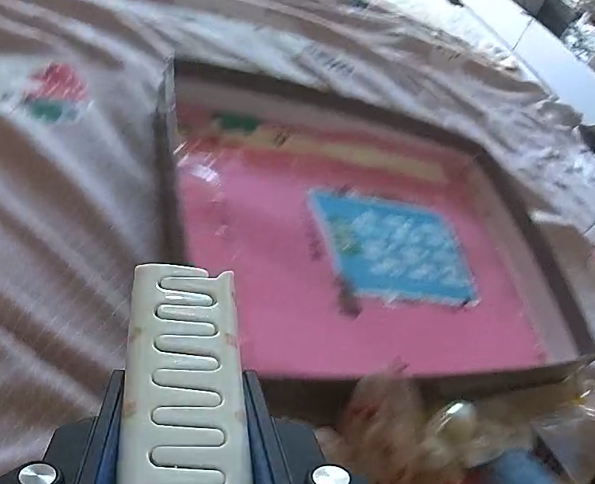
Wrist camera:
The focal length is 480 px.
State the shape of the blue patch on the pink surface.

It is roughly rectangular.

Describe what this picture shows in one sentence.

A gripper with a pale, grooved finger reaches over a wrinkled, light brownish-pink cloth towards a shallow, dark-rimmed box with a pink inside and a blue patch in it, with some clear plastic nearby.

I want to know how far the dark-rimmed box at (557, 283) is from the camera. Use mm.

Around 345 millimeters

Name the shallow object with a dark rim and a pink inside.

An open box or tray.

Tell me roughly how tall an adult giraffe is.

About 4.5 to 5.5 metres.

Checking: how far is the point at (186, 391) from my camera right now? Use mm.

Around 95 millimeters

